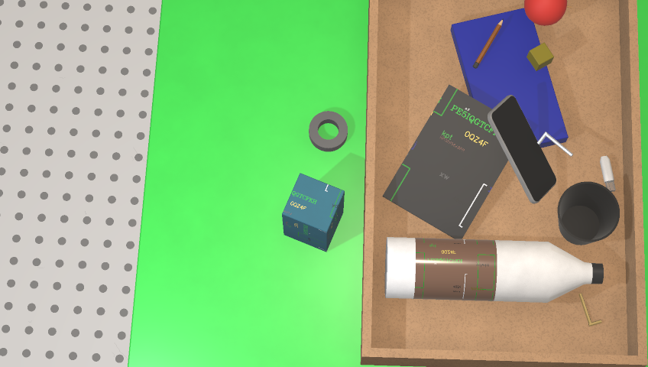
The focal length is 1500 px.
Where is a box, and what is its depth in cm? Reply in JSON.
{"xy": [509, 70], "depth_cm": 226.6}
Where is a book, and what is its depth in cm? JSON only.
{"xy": [450, 165], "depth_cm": 221.9}
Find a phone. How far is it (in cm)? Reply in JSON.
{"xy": [522, 148], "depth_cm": 219.1}
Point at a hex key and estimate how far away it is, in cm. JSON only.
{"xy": [554, 141], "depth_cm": 220.5}
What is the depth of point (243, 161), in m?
2.257
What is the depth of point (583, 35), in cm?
231.0
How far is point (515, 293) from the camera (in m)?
2.133
